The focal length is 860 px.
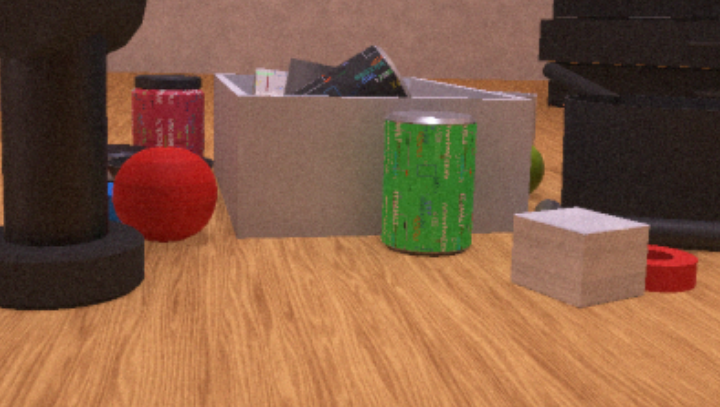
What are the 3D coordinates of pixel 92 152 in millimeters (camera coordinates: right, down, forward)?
(-170, -33, 547)

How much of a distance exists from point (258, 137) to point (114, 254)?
203 mm

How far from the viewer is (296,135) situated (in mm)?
720

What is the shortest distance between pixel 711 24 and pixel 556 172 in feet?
3.404

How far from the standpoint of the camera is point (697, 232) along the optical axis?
71.7cm

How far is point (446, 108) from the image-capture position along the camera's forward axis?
74.4 cm

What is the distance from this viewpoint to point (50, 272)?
522 mm

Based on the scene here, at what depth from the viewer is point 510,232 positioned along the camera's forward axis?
77.9 centimetres

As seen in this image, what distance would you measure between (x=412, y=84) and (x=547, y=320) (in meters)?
0.610

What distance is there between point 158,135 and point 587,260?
623 mm

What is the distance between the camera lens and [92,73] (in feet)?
1.767

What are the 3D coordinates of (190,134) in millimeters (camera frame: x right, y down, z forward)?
(-206, -85, 1048)

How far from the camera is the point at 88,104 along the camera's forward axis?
53.9 centimetres

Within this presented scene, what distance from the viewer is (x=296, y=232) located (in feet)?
2.415
